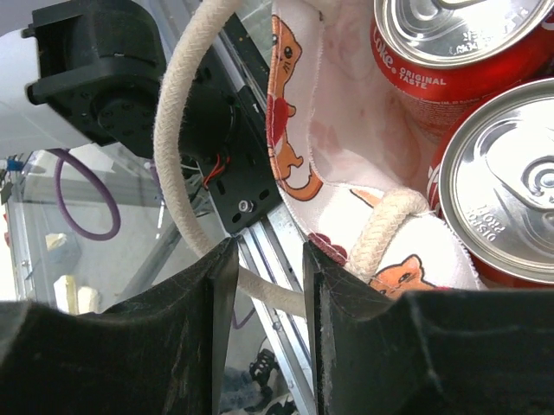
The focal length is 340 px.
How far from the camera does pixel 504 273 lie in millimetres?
97

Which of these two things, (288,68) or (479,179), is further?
(288,68)

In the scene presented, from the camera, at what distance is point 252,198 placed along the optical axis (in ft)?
0.95

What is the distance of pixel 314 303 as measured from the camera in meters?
0.09

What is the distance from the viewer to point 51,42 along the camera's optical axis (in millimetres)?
205

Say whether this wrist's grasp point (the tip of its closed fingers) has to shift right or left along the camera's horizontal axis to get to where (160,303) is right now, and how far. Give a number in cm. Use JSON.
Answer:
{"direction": "left", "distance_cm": 2.4}

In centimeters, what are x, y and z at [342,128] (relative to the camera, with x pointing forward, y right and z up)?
(15.5, 2.7, 3.5)

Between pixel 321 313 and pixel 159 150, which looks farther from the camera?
pixel 159 150

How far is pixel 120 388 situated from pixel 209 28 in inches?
4.24

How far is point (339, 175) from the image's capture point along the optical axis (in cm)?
13.9

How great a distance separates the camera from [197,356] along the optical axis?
0.199 ft

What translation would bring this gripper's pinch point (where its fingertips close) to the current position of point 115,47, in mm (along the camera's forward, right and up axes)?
(48, -95, 109)

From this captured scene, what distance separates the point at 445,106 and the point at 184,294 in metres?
0.10

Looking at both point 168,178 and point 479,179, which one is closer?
point 479,179

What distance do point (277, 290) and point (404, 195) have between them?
0.07 m

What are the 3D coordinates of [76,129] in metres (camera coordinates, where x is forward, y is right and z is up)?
(0.222, -0.136, 0.050)

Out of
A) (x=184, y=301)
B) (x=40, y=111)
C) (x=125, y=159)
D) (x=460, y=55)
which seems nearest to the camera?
(x=184, y=301)

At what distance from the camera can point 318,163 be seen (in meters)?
0.14

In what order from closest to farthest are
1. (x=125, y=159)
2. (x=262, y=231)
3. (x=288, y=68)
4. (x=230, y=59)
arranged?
(x=288, y=68) → (x=262, y=231) → (x=230, y=59) → (x=125, y=159)

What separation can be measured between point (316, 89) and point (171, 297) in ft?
0.33

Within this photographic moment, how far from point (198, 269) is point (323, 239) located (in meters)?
0.04

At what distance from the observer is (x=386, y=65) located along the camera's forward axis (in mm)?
124

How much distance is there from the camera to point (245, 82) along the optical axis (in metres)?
0.32

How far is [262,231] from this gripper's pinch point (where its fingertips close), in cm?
14.1

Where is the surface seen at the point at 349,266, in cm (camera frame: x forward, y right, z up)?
(10.5, 2.0, -1.9)

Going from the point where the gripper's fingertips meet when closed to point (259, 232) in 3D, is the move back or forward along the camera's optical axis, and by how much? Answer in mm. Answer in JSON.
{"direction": "forward", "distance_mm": 142}

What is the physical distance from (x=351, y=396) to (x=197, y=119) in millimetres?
246
